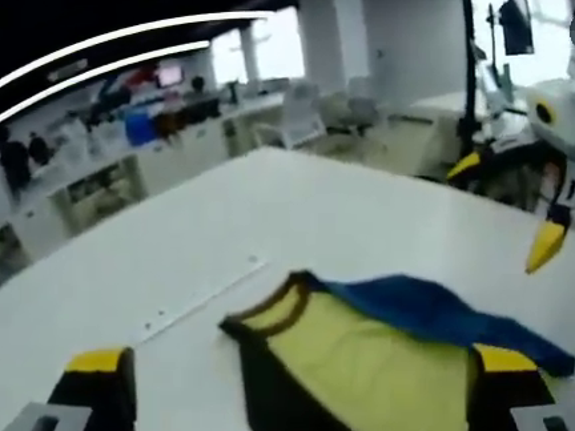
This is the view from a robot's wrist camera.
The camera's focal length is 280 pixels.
From this vantage point, how far off is the garment @ (x=374, y=406)? In m, please.
around 0.24 metres
Determine whether the surface at (x=286, y=123) or the surface at (x=338, y=41) is closer to the camera.
the surface at (x=286, y=123)
Tell me the distance from the viewpoint to the surface at (x=183, y=143). In m, please.
around 2.14 metres
